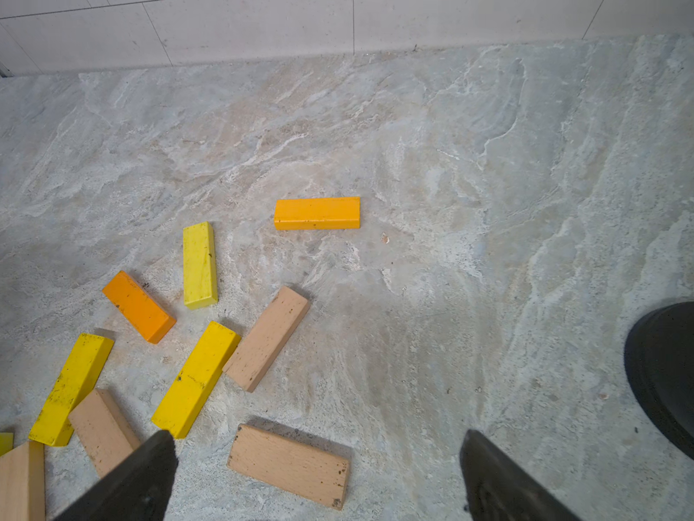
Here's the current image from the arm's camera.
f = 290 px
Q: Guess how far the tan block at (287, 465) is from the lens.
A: 204 millimeters.
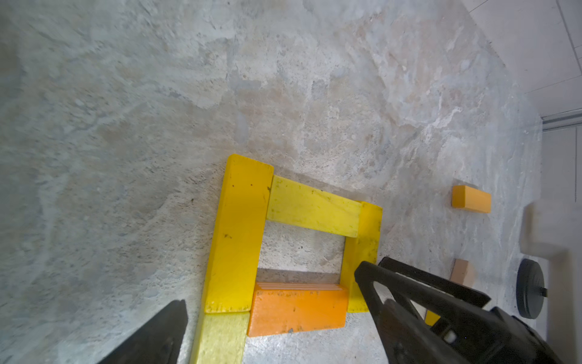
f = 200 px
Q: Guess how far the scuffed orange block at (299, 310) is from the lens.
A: 145 millimeters.
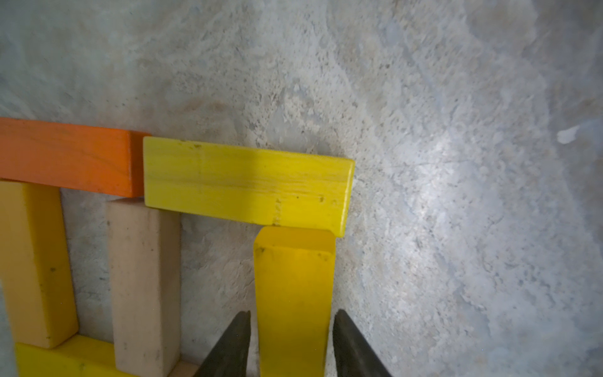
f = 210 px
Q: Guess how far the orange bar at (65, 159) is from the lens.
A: 94 millimeters.
